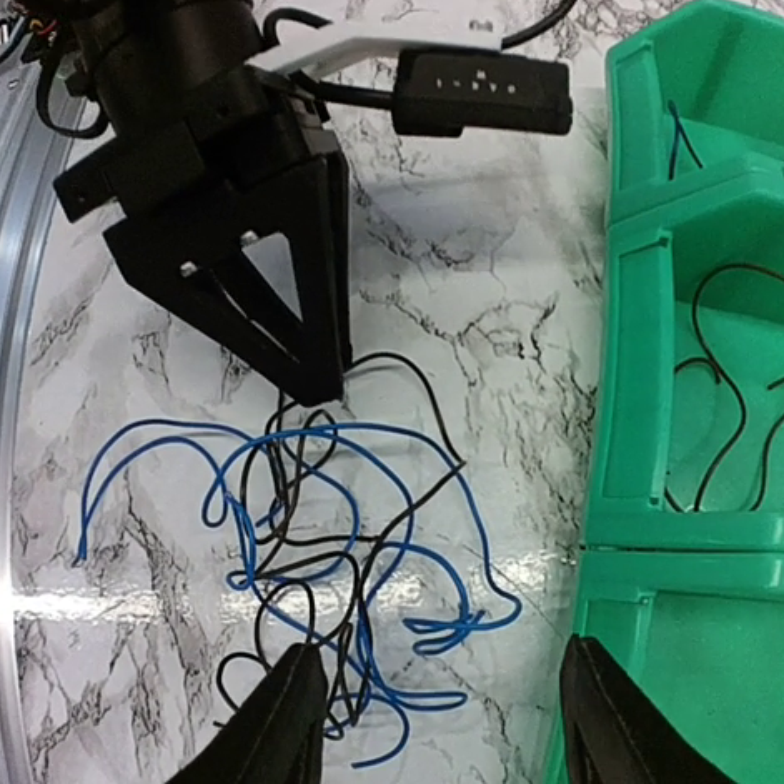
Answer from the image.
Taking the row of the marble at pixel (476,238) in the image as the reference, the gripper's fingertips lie below it.
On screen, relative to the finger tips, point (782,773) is lower.
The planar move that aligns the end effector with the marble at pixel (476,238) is 2 cm to the right and 4 cm up.
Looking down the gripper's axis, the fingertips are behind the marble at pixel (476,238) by 19 cm.
